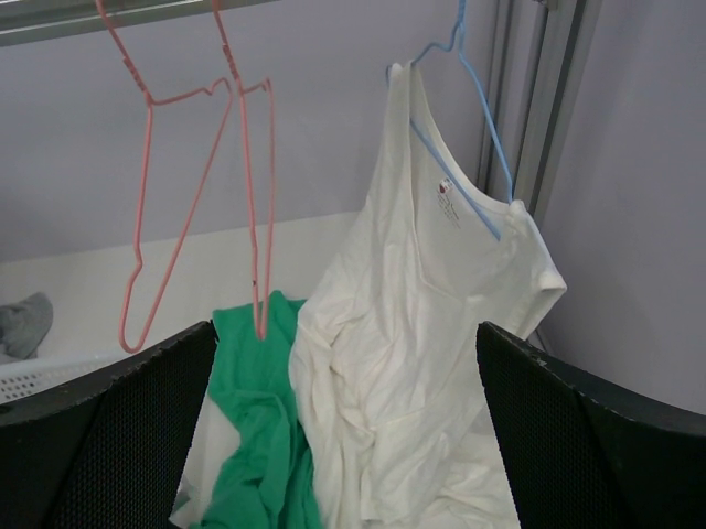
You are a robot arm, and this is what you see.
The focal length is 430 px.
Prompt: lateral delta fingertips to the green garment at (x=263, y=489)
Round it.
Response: left: 0.10 metres

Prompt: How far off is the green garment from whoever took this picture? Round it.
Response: 0.49 metres

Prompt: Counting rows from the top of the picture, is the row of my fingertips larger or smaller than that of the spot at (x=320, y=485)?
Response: smaller

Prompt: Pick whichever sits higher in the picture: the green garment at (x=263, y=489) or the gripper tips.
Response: the gripper tips

